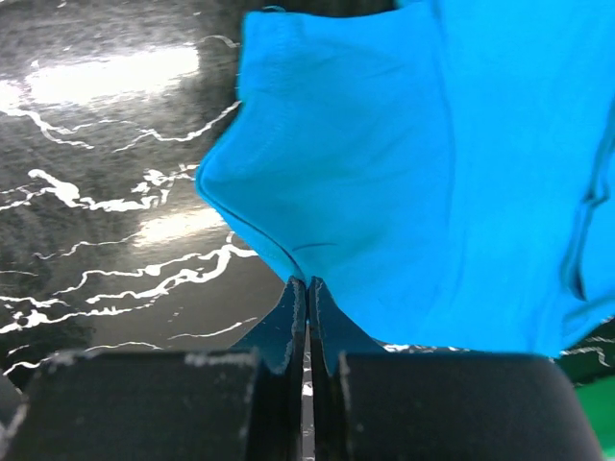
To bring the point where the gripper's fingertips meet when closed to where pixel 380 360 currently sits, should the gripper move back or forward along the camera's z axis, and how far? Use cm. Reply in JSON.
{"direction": "back", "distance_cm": 11.6}

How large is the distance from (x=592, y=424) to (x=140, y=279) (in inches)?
14.81

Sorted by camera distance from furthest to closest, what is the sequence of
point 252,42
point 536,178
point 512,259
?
point 512,259 → point 536,178 → point 252,42

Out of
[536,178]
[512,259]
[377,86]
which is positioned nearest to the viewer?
[377,86]

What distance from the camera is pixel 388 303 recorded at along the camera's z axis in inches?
9.59

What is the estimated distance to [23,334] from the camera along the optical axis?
0.207 m

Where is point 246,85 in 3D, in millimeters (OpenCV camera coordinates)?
(-29, -65, 165)

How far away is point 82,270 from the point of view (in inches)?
7.69

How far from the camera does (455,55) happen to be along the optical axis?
176mm

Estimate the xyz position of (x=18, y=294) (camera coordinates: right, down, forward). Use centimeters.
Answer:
(-15.3, 3.1, 19.4)

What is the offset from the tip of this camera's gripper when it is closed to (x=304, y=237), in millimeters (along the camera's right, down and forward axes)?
(-2, -18, 61)

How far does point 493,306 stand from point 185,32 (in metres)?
0.256

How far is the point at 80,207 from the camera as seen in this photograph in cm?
17.9

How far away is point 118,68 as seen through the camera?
0.505 feet

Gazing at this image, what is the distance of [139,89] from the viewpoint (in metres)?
0.159

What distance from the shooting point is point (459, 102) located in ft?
0.618

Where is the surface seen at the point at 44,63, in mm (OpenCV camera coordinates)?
(-106, -68, 148)

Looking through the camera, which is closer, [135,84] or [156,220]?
[135,84]

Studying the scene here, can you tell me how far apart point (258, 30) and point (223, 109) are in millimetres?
36

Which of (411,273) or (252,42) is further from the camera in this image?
(411,273)

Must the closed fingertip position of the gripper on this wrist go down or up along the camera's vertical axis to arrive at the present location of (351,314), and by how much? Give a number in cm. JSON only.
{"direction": "down", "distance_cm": 3.2}

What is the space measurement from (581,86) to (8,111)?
273 mm

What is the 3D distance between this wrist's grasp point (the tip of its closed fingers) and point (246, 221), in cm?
6.1

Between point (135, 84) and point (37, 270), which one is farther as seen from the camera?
point (37, 270)

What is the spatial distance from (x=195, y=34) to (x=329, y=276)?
0.140 m

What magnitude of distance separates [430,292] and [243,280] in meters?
0.121

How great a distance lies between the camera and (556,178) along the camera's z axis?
223 millimetres
